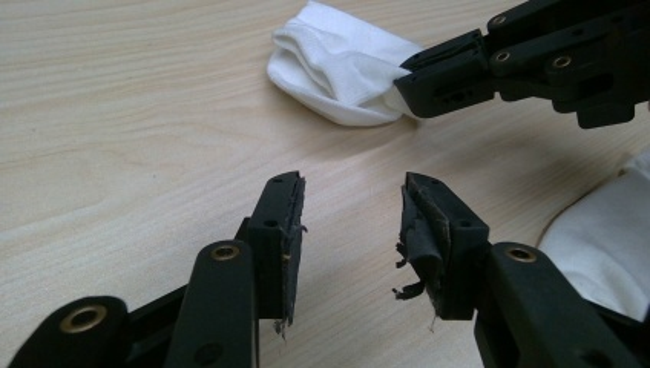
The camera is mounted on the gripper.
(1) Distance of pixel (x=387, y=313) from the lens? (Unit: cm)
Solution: 13.0
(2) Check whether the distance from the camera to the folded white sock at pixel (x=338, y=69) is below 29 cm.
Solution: yep
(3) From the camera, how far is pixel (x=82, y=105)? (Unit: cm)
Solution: 15.0
